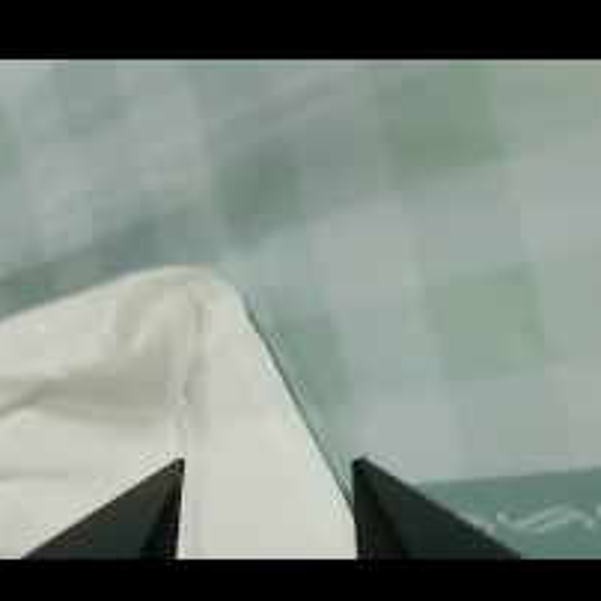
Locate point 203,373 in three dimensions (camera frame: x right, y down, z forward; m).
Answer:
(-0.047, 0.035, 0.327)

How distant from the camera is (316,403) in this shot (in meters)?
0.30

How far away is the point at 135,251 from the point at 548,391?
0.667 feet

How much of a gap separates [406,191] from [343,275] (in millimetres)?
42

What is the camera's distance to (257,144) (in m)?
0.30

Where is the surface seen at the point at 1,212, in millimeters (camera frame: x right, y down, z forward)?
(-171, -50, 386)

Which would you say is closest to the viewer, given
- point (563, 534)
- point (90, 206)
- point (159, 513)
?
point (159, 513)

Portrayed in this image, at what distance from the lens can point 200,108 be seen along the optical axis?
0.31 metres

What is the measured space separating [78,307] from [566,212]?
244mm

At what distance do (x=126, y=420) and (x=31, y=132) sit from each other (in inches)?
6.40

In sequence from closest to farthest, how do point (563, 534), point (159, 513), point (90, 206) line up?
point (159, 513), point (563, 534), point (90, 206)

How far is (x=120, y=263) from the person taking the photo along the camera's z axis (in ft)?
1.14

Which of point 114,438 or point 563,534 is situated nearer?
point 563,534

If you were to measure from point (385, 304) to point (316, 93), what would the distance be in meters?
0.09

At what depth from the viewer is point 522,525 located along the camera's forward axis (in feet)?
0.85

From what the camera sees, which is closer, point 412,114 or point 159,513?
point 159,513

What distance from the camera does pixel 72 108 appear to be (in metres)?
0.35

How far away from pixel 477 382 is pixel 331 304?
68 mm

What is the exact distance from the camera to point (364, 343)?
28.6cm

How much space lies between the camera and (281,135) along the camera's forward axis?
0.965 feet

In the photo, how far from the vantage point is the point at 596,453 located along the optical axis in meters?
0.25

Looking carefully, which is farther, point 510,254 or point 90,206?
point 90,206

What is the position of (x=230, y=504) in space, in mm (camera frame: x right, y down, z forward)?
(-34, 100, 329)
